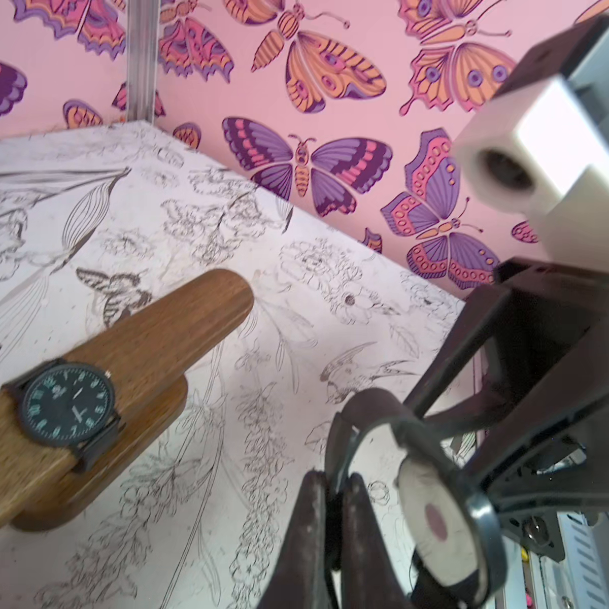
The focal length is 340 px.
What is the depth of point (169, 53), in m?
0.626
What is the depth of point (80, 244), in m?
0.379
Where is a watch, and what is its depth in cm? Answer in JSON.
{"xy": [64, 396], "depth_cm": 17.8}
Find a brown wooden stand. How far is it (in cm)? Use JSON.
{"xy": [64, 500], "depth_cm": 20.5}
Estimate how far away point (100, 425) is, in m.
0.181
